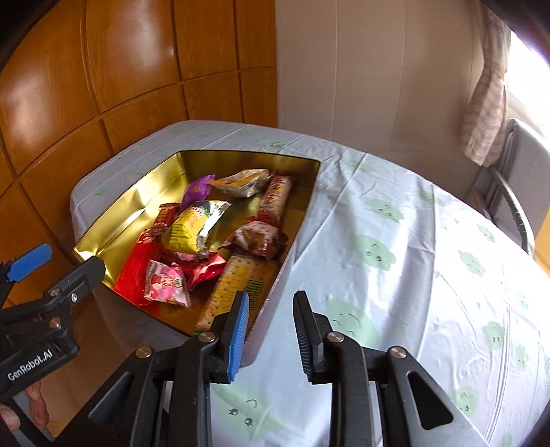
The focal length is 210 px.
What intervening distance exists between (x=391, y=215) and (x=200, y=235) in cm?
26.7

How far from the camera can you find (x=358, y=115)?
1047mm

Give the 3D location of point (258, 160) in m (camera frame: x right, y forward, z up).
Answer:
(-0.019, 0.323, 0.128)

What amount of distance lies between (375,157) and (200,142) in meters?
0.439

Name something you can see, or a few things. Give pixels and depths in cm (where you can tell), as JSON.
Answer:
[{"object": "white tablecloth", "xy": [395, 241], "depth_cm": 24.6}, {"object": "chair", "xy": [516, 193]}, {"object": "tin", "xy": [138, 193], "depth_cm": 29.8}, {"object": "curtain", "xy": [488, 103]}]

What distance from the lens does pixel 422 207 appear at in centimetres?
29.6

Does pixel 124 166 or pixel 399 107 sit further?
pixel 399 107

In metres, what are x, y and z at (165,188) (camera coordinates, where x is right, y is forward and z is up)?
(-0.197, 0.356, 0.098)

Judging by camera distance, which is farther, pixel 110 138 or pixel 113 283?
pixel 110 138

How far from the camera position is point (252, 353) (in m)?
0.163

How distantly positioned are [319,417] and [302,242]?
19.0 cm

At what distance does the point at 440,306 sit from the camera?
178mm

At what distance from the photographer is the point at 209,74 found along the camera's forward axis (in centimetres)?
75.1

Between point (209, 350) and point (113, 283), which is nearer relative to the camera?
point (209, 350)

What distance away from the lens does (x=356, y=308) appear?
0.191 meters

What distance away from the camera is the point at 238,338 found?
84 mm

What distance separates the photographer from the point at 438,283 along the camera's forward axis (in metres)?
0.198

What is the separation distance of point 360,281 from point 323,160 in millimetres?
269
